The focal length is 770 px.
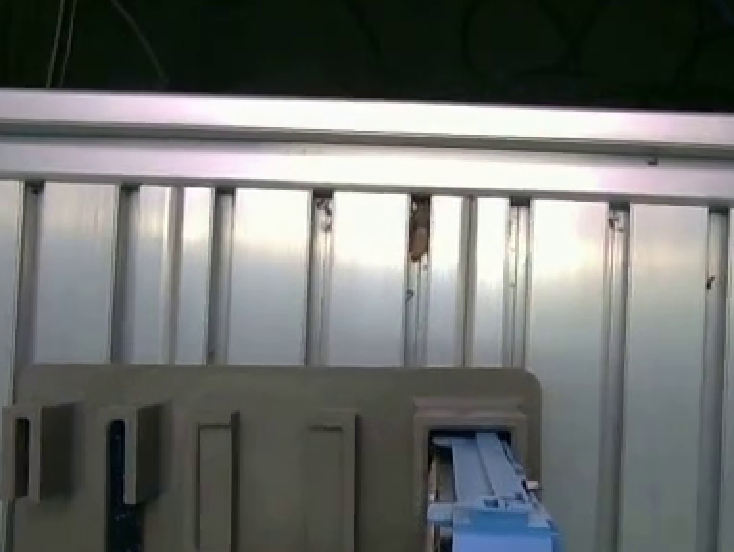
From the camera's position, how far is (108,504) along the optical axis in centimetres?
28.0

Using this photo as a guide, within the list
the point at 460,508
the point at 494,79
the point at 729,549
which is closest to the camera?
the point at 460,508

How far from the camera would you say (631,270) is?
0.298 meters

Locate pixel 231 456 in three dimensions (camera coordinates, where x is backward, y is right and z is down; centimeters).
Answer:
(-29.5, -5.1, 6.9)

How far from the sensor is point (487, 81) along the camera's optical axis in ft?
3.773

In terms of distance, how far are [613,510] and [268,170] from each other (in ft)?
0.643

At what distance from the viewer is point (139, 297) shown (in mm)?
321

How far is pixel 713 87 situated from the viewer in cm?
110.6

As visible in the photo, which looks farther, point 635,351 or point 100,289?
point 100,289

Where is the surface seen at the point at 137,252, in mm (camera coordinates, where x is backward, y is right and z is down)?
(-324, -94, -9)

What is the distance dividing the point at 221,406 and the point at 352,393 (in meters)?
0.051

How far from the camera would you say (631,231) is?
0.300m

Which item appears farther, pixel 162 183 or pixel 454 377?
pixel 162 183

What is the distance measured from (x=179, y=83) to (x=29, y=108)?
0.927 m

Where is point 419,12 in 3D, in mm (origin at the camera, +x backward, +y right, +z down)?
(-1168, 82, -398)

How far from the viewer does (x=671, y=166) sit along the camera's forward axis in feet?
0.982

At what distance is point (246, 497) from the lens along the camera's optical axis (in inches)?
11.79

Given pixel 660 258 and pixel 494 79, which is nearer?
pixel 660 258

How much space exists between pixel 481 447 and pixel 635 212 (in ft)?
0.429

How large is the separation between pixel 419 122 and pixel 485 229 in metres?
0.051

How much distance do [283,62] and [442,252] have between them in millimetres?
954

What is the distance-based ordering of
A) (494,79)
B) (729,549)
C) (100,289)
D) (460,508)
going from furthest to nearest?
(494,79), (100,289), (729,549), (460,508)

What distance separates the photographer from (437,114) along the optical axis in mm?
310
